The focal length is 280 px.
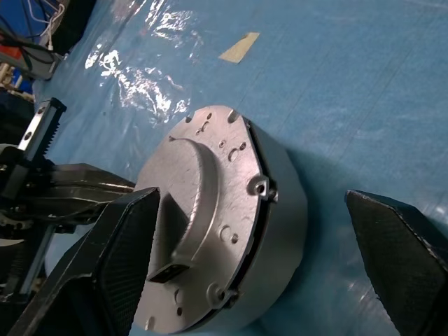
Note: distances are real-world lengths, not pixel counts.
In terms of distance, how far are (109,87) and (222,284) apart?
0.351 metres

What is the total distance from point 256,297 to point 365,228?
0.042m

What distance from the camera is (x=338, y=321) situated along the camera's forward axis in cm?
10.0

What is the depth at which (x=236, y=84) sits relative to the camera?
7.24 inches

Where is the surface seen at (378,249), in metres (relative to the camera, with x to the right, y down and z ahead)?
(0.046, 0.023, 0.080)

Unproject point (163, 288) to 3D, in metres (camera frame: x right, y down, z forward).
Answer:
(-0.021, 0.044, 0.103)

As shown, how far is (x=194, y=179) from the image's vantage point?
0.102 m

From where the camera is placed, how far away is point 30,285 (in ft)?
0.520

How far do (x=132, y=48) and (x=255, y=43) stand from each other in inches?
8.86

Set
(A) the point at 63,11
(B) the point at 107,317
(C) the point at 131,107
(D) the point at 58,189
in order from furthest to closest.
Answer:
(A) the point at 63,11, (C) the point at 131,107, (D) the point at 58,189, (B) the point at 107,317

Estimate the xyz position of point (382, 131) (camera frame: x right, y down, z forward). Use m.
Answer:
(0.067, -0.016, 0.112)

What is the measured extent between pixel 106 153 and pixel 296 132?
0.229 m

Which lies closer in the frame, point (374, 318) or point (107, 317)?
point (107, 317)

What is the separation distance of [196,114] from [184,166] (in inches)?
1.42

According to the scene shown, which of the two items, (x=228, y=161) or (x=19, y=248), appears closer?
(x=228, y=161)

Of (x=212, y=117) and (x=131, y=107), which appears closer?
(x=212, y=117)

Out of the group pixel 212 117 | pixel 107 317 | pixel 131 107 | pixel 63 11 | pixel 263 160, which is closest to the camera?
pixel 107 317

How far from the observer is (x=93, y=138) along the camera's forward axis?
34.4cm

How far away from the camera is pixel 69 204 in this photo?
0.463 ft

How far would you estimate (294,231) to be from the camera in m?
0.095

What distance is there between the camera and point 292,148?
0.451 feet

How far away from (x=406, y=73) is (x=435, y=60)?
0.010 meters

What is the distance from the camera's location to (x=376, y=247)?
8.1cm
